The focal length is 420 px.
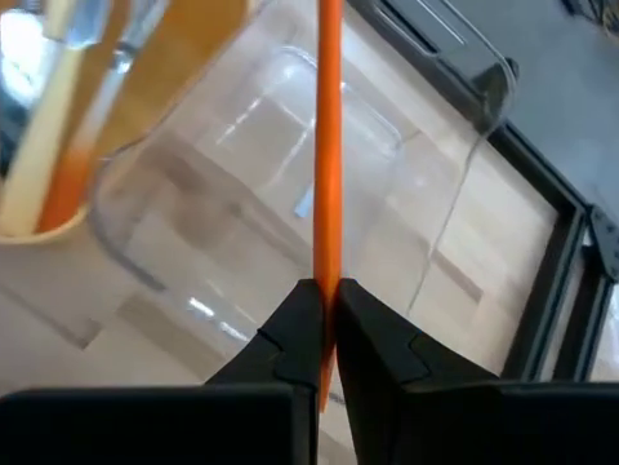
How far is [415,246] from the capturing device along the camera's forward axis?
35.2cm

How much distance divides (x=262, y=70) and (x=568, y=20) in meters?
2.48

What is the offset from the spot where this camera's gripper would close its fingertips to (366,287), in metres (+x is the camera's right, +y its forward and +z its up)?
(0.037, 0.213, -0.023)

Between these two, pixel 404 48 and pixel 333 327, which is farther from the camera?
pixel 404 48

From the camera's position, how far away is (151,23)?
239 millimetres

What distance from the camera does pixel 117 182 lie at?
26.3 centimetres

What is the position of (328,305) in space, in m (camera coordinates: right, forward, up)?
(0.004, 0.096, -0.017)

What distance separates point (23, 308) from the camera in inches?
8.89

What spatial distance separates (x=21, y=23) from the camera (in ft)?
0.77

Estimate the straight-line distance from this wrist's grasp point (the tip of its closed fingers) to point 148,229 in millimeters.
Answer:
191

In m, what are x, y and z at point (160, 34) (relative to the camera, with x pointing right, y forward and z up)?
(-0.106, 0.293, 0.141)

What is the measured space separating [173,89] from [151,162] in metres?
0.06

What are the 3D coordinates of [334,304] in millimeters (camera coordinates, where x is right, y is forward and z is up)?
(6, 98, -17)

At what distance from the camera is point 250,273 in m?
0.29

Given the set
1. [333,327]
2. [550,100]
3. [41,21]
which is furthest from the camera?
[550,100]

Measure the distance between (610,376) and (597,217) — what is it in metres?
0.15

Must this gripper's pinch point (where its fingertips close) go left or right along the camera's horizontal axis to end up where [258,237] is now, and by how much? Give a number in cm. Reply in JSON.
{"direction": "left", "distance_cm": 4.3}

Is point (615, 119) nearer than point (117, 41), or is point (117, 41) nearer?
point (117, 41)

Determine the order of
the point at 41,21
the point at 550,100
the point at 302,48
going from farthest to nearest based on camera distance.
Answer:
the point at 550,100, the point at 302,48, the point at 41,21

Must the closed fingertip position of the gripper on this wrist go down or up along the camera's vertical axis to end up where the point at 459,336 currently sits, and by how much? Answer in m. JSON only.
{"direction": "down", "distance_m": 0.067}

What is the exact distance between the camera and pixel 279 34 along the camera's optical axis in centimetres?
34.3

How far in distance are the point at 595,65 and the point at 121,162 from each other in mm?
2616

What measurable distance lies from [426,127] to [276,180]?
6.40 inches

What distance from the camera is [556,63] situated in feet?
6.71

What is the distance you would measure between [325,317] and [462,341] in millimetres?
294

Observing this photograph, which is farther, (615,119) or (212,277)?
(615,119)

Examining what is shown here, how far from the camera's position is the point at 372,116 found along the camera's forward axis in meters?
0.37
